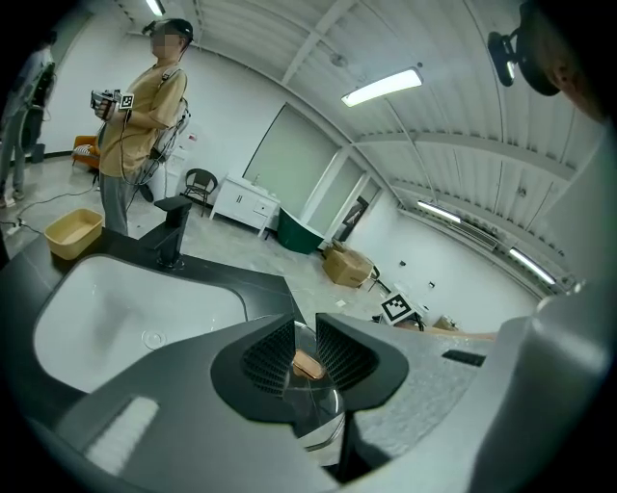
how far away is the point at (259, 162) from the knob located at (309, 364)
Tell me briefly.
Roughly 3.18 meters.
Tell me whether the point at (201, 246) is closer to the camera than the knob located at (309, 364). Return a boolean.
false
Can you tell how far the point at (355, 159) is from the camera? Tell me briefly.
Roughly 3.24 meters.
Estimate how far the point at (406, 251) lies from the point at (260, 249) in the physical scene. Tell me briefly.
~4.36 meters
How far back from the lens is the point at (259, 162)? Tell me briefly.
Looks like 2.64 meters.
